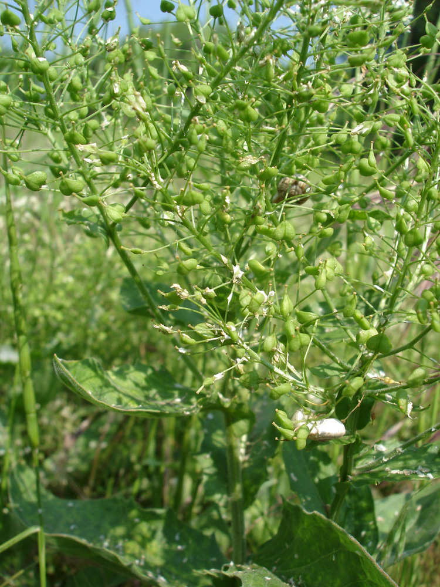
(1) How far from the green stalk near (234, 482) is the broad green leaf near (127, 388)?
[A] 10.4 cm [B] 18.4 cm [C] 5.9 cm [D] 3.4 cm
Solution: D
